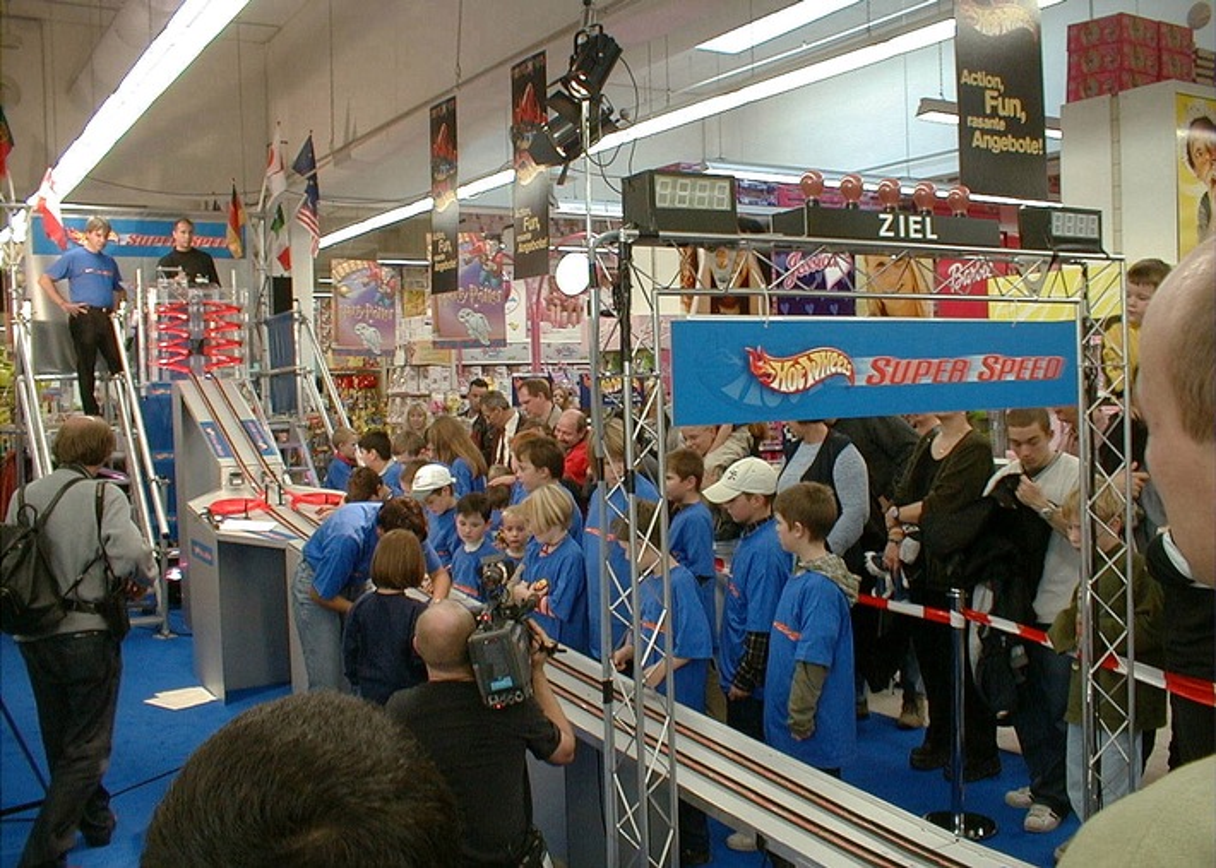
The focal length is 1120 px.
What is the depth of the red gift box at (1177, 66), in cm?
786.5
